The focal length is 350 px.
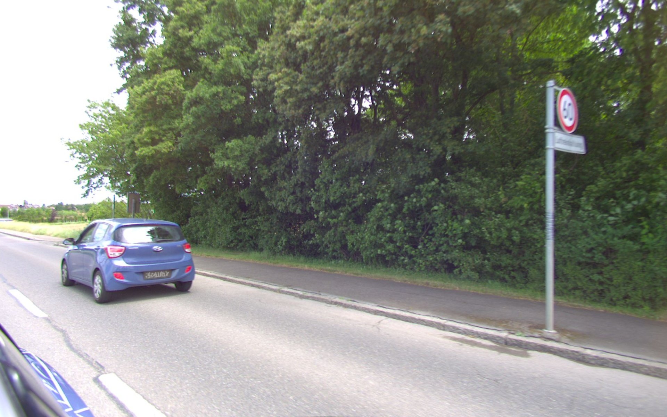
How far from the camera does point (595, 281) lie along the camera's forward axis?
6.34 meters

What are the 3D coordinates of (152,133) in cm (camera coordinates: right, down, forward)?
(-670, -272, 1323)

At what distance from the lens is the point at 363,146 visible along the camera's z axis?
29.1 feet

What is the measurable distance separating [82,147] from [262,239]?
14.3 meters

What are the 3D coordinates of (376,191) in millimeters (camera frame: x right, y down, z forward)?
(1356, -443, 9762)

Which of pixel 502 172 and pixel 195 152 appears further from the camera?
pixel 195 152

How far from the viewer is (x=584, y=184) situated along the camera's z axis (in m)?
7.40

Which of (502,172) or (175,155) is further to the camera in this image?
(175,155)

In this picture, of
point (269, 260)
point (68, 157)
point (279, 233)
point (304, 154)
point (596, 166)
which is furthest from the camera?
point (68, 157)

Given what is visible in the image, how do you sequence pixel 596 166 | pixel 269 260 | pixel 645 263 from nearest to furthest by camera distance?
pixel 645 263, pixel 596 166, pixel 269 260

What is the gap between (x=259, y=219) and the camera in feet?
49.5

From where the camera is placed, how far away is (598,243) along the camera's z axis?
624 cm

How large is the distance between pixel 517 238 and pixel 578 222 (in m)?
1.09

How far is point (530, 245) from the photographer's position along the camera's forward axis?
7427 mm

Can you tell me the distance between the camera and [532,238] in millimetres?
7363

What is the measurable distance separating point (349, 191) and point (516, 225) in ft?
14.8

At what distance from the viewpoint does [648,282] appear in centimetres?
574

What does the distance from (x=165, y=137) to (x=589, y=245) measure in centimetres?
1374

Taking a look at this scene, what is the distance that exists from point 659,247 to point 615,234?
605mm

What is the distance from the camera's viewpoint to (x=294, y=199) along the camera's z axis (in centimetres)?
1151

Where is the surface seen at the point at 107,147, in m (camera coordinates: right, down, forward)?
(-14.53, -3.84, 22.76)

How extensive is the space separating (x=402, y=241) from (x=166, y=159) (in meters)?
10.1
